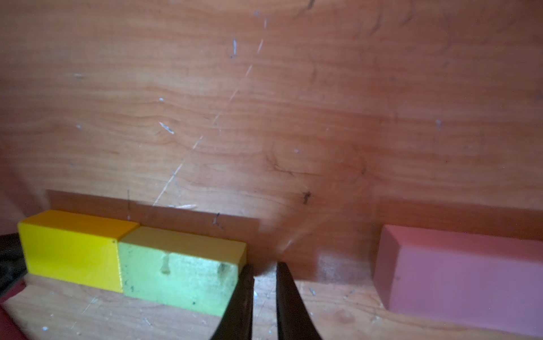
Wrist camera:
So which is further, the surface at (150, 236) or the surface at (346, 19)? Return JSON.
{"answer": "surface at (150, 236)"}
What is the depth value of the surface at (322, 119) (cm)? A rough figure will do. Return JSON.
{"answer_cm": 8}
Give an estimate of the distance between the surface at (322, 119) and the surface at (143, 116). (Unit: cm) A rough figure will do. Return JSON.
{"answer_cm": 8}
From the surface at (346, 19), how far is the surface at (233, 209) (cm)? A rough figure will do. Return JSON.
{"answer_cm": 9}
